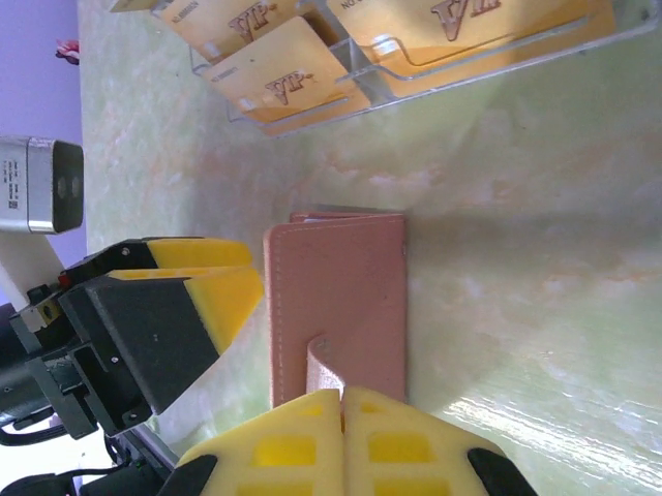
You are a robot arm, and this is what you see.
Operator: Tell me the distance from the viewpoint to pixel [32, 223].
Robot: 17.1 cm
Operator: How much distance separates the camera from pixel [199, 122]?
Robot: 32.7 cm
Operator: closer to camera: pixel [457, 107] or pixel [302, 225]?
Robot: pixel [302, 225]
Operator: What's the camera's distance to pixel [533, 88]?
Robot: 14.9 cm
